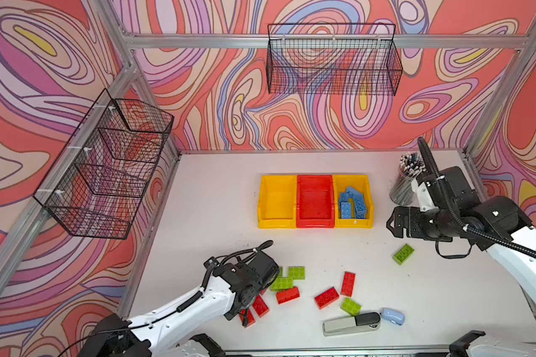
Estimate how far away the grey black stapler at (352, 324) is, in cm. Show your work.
Opposite edges: (322, 329), (382, 318)
Actual span ≈ 15.4 cm
Apparent span = sqrt((382 - 322)^2 + (329 - 318)^2) = 61 px
Focal length ≈ 310 px
Distance = focal length * actual span / apparent span = 310 * 15.4 / 61 = 78.3 cm
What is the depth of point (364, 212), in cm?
100.5
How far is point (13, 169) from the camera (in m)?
0.587
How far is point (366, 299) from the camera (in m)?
0.862
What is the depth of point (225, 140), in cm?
124.5
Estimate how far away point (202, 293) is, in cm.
54.0
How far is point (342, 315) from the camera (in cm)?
83.6
